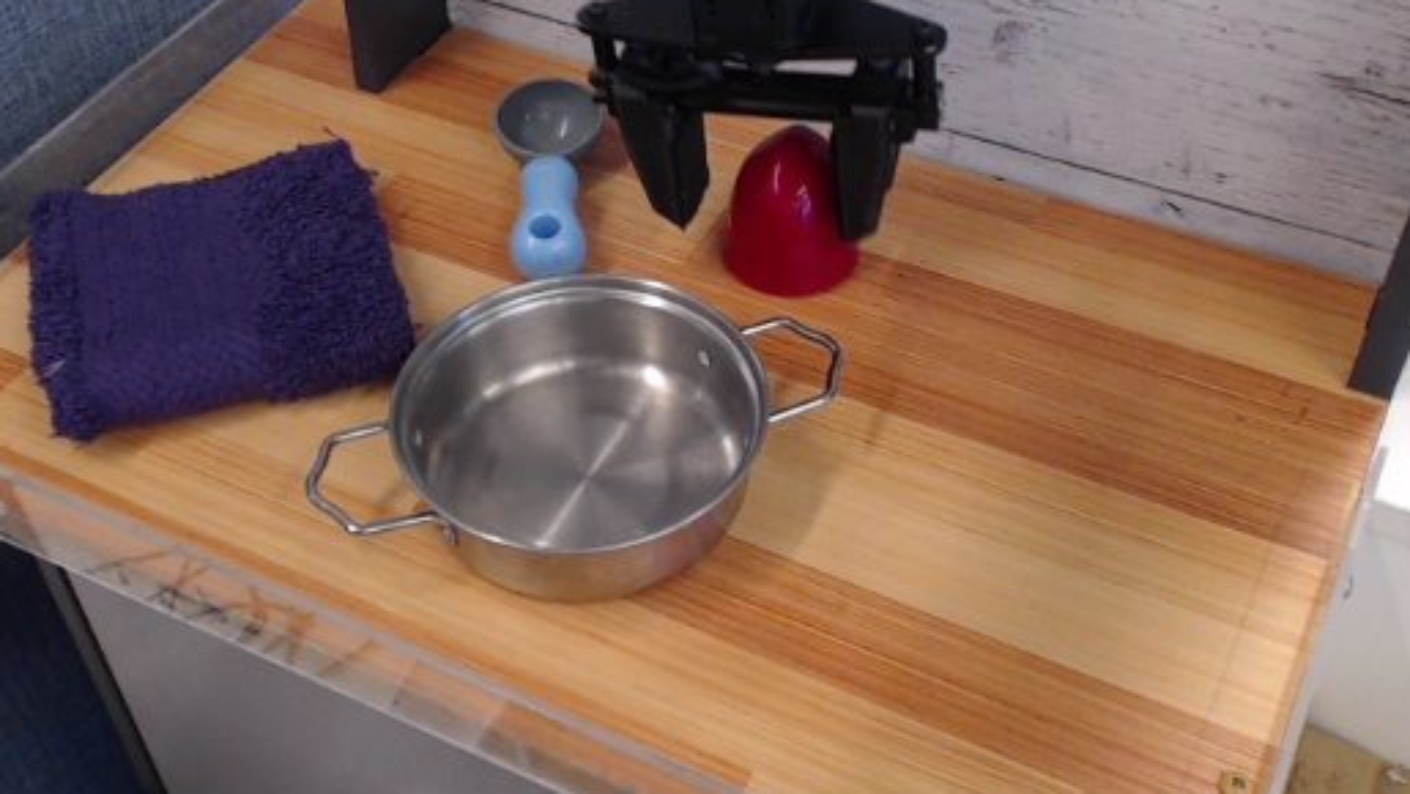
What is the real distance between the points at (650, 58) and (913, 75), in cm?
7.4
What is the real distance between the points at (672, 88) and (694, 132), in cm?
2.9
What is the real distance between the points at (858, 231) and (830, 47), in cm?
6.0
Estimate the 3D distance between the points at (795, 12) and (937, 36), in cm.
3.8
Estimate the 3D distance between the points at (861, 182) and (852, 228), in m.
0.020
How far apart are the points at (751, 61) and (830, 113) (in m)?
0.030
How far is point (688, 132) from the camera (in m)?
0.492
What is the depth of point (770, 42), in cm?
44.0
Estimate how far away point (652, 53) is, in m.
0.467
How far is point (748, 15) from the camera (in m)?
0.435
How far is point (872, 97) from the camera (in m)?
0.447
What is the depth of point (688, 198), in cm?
50.1
